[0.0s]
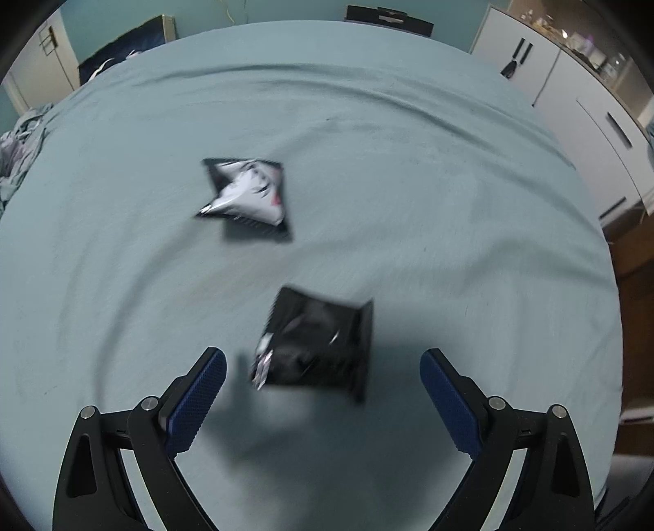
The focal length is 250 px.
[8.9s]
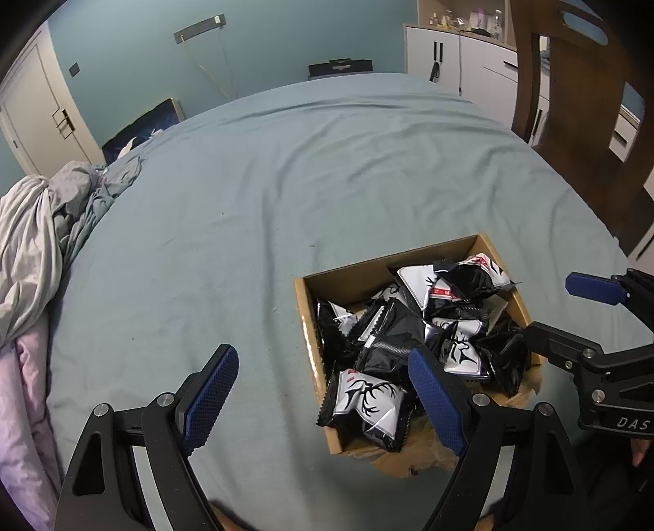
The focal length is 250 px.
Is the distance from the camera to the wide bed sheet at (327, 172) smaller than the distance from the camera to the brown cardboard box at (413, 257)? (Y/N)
N
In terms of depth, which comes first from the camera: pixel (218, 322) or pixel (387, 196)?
Pixel (218, 322)
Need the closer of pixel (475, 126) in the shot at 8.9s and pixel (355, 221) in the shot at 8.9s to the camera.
Pixel (355, 221) in the shot at 8.9s
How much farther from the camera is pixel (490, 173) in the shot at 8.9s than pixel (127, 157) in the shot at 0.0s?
17.1cm
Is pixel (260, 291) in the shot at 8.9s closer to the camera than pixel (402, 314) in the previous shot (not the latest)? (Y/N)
N
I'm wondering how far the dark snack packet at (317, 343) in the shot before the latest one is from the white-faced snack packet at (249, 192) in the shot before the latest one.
Approx. 8.8cm
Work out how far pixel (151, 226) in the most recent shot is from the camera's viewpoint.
Approx. 37.0cm
